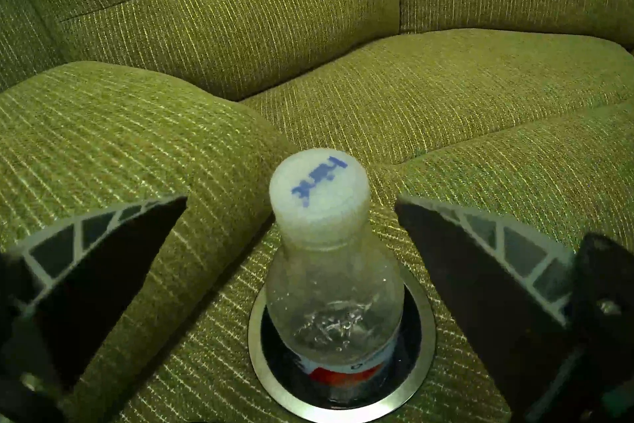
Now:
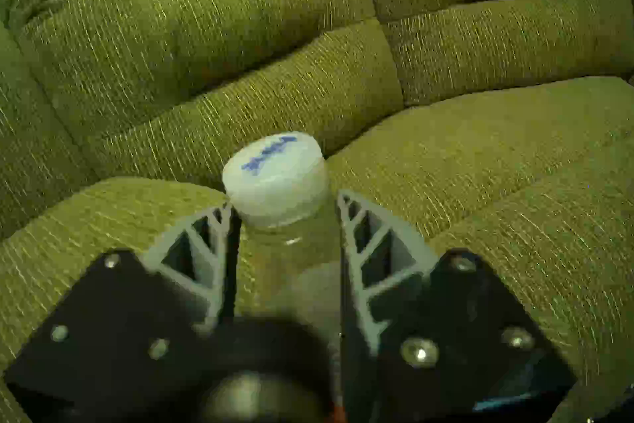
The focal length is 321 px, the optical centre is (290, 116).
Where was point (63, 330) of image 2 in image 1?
on the gripper
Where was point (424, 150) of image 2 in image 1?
[412, 75]
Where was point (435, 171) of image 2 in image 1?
[419, 97]
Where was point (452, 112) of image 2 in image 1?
[448, 43]
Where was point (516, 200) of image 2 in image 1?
[498, 139]
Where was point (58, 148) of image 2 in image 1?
[23, 27]
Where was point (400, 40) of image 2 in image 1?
out of view
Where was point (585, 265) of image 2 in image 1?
[559, 217]
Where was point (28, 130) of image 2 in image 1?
out of view
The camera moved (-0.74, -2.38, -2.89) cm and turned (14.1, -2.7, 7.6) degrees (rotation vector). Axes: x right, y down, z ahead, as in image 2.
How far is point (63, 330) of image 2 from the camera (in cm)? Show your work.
Same point in image 1: it moves with the camera, so can't triangulate
Depth ≈ 5.5 cm
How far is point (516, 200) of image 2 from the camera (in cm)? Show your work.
Same point in image 1: (498, 139)
Lens distortion: too large to triangulate
Depth ≈ 35.4 cm
